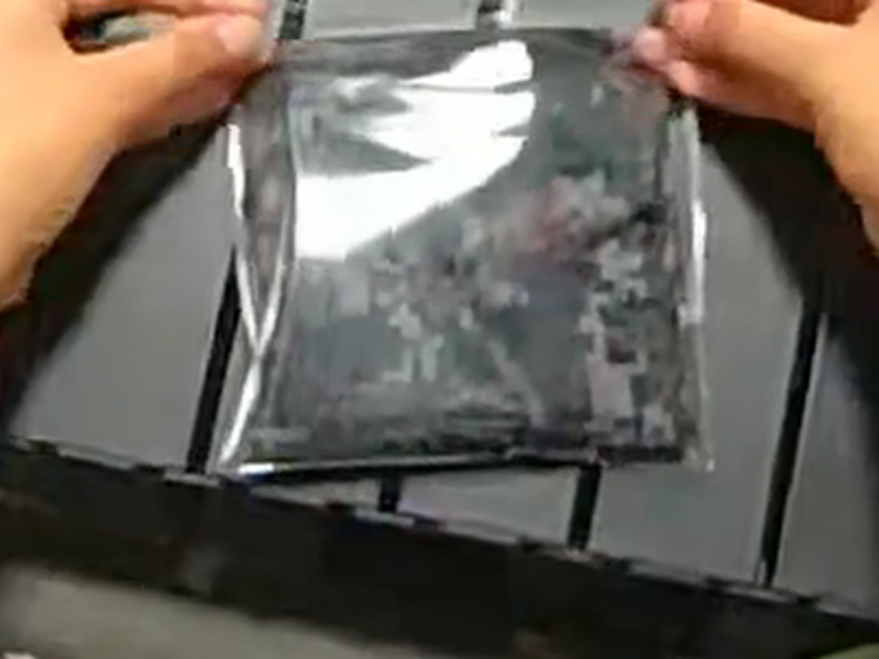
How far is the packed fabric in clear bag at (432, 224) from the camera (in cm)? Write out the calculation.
Edges: (236, 251), (703, 251)
True size ≈ 14.0 cm
Size in the image = 703 - 236 = 467 px
Focal length ≈ 1740 px
Depth = focal length × true size / size in the image = 1740 × 14.0 / 467 = 52.2 cm
